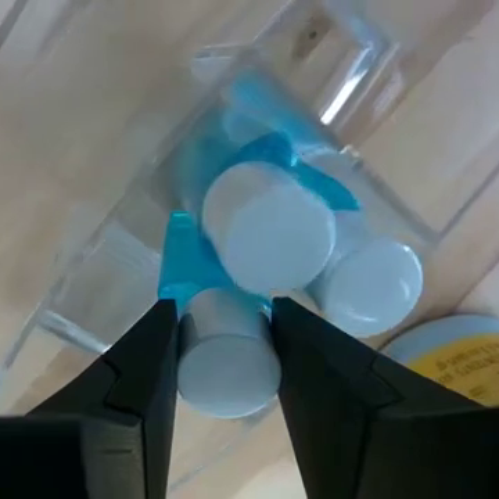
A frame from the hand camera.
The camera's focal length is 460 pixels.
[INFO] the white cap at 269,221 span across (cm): 3
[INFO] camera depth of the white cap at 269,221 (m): 0.08
